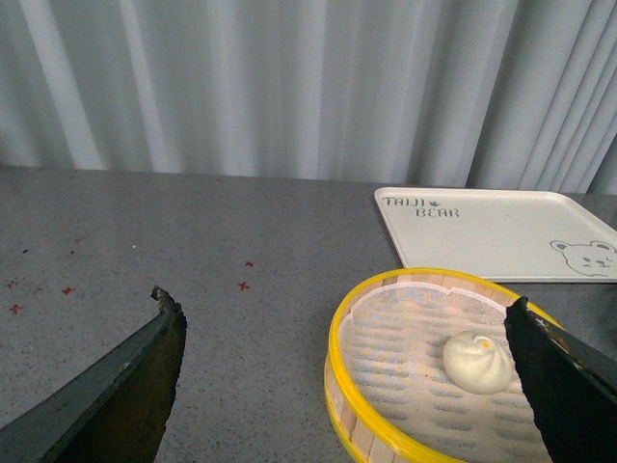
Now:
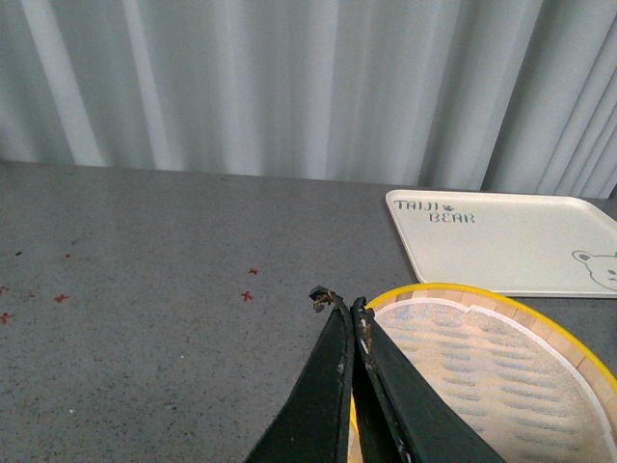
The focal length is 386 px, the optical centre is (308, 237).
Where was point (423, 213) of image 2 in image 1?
[410, 209]
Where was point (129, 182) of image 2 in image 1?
[128, 184]
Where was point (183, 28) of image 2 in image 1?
[179, 36]
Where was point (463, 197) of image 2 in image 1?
[448, 193]
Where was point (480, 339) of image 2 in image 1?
[461, 318]
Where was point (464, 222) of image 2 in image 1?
[449, 216]
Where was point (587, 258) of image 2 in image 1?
[564, 247]
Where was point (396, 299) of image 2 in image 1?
[382, 283]
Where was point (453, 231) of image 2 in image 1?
[439, 224]
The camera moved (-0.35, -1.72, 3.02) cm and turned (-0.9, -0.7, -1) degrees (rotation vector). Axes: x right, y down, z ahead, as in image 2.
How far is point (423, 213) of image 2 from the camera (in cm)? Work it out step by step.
In image 1: (410, 209)
Lens distortion: small
Without the rotation = (410, 209) rotated by (0.9, 0.7, 1) degrees = (416, 205)
Parallax in y = 205 - 213 = -8 px, too small to triangulate
Depth by eye ~ 65.8 cm
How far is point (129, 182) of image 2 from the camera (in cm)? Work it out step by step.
In image 1: (128, 184)
Lens distortion: small
Without the rotation = (128, 184) rotated by (0.9, 0.7, 1) degrees = (134, 175)
Parallax in y = 175 - 182 = -7 px, too small to triangulate
Depth by eye ~ 71.4 cm
